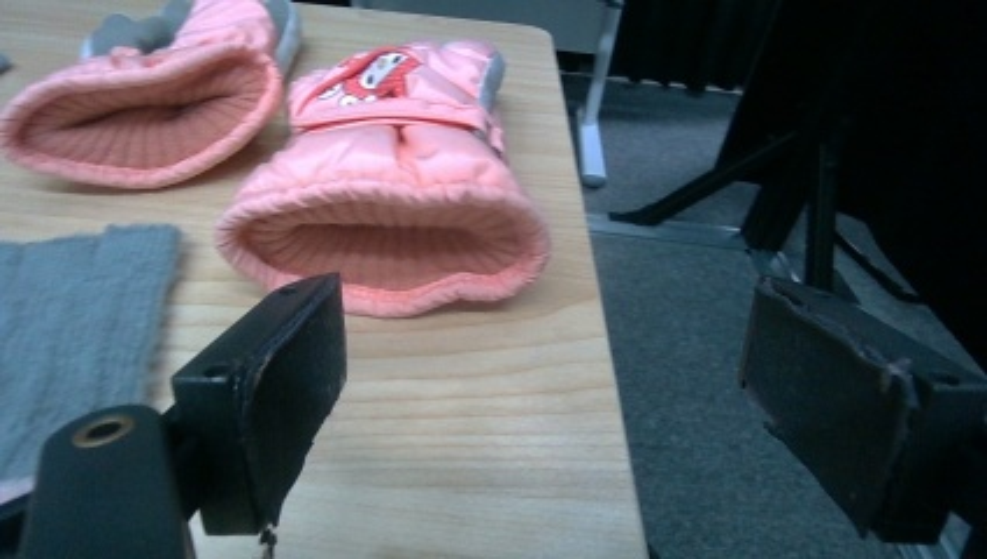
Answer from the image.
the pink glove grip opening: 8.1 cm
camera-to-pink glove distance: 13.8 cm
